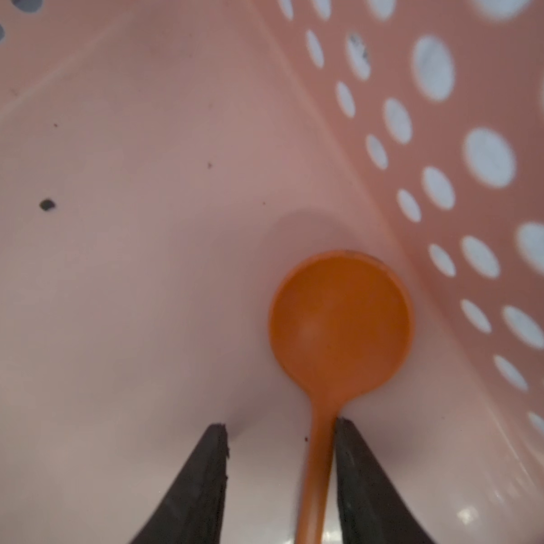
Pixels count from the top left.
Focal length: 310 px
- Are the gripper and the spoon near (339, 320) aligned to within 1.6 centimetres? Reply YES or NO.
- NO
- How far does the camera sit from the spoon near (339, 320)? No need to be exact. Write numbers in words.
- Nine centimetres
